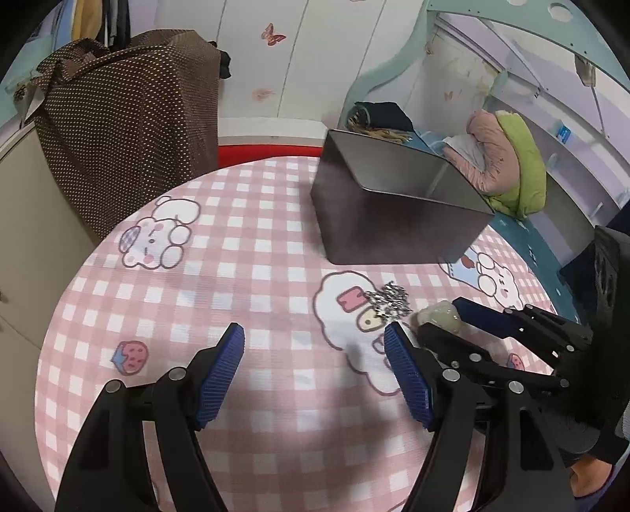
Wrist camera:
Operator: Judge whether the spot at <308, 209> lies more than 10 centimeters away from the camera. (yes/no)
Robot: Yes
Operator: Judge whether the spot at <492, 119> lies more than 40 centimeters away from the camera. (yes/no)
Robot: Yes
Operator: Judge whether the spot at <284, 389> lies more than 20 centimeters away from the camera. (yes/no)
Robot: No
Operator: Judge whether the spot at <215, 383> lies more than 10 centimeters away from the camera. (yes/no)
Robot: No
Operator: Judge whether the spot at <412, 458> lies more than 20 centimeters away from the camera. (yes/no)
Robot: No
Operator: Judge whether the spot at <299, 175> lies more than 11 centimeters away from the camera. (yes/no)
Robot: Yes
